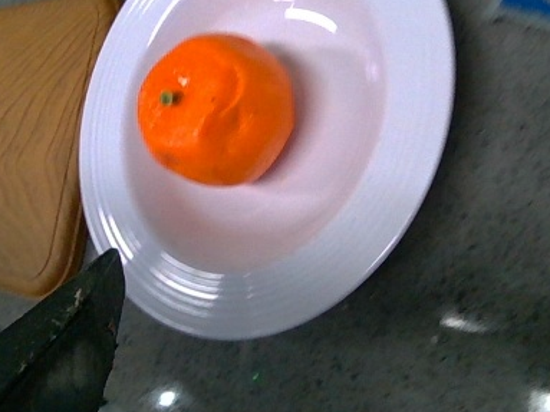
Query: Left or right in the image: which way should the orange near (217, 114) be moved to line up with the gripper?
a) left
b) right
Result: b
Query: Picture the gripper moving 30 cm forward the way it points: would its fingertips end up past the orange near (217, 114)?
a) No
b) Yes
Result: b
